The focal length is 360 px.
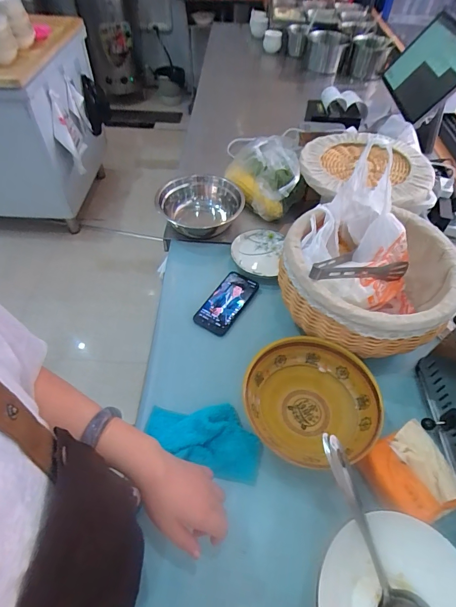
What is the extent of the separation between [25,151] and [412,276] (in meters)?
1.774

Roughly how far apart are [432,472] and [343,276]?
32.2 cm

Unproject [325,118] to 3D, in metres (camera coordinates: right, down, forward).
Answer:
(0.308, -0.586, 1.124)

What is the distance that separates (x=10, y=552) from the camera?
0.656 feet

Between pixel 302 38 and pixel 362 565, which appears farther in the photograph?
pixel 302 38

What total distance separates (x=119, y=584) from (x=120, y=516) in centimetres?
4.8

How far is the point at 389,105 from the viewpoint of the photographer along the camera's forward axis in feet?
3.742

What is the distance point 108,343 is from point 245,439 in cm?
126.5

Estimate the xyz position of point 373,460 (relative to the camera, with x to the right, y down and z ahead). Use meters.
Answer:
(0.212, 0.229, 0.516)

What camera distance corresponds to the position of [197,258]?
841 mm

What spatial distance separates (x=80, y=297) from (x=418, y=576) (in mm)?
1787

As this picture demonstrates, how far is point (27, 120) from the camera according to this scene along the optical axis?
1.562 meters

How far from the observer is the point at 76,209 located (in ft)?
6.112

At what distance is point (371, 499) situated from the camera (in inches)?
20.52

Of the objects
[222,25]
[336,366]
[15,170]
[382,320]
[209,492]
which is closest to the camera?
[209,492]

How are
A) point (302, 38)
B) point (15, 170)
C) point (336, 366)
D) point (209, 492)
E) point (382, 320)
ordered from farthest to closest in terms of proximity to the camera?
1. point (15, 170)
2. point (302, 38)
3. point (336, 366)
4. point (382, 320)
5. point (209, 492)

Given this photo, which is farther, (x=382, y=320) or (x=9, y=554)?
(x=382, y=320)

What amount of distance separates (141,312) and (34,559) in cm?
162.1

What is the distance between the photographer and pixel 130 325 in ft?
5.682

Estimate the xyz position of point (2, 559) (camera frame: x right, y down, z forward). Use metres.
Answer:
(-0.123, 0.140, 0.194)

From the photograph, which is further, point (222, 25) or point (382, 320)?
point (222, 25)

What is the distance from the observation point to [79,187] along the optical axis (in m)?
1.751

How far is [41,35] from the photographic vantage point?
1667mm
